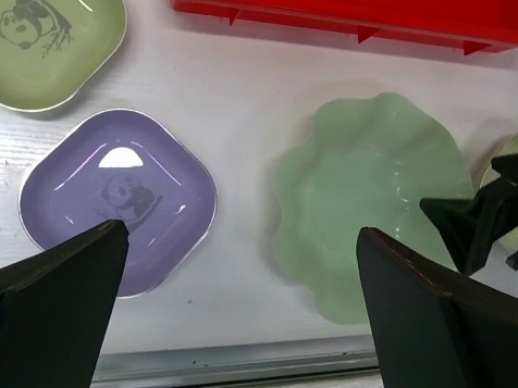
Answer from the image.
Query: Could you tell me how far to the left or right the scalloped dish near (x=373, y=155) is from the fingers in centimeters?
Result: Right by 13.3cm.
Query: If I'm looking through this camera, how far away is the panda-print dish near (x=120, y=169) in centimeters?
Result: 39.3cm.
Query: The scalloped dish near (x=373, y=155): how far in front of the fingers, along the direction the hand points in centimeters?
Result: 24.2cm.
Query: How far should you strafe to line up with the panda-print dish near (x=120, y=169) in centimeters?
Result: Left by 12.1cm.
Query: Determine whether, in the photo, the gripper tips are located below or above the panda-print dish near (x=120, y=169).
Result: Below.
